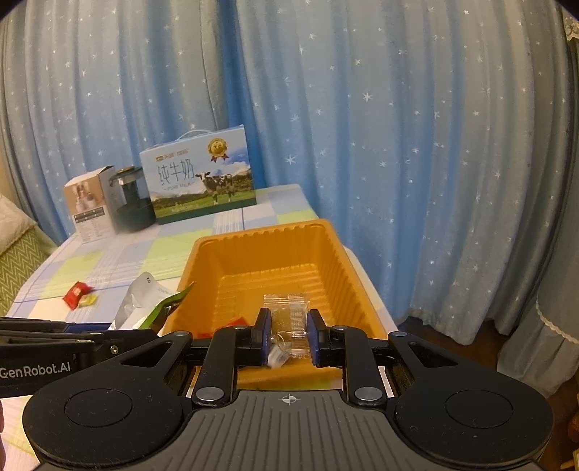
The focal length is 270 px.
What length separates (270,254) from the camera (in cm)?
43.2

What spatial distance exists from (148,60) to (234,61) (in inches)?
12.57

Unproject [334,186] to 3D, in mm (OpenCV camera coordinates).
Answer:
(149, -204, 844)

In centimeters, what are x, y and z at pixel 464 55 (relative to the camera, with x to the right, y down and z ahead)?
(55.3, -61.2, 54.6)

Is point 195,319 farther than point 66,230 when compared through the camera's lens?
No

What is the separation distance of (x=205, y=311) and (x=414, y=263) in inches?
36.45

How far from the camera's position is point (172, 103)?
2.650 feet

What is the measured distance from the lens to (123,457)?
0.03m

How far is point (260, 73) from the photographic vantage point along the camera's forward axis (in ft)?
2.19

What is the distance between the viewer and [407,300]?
3.699 feet

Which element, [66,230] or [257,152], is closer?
[257,152]

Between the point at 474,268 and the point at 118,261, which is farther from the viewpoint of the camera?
the point at 474,268

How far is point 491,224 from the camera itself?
0.76m

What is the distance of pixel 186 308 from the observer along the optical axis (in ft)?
0.99

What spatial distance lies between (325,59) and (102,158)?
36.85 inches

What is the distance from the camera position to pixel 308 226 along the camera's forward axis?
1.387 feet

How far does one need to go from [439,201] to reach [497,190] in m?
0.23

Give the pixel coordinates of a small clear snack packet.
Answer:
(290, 319)
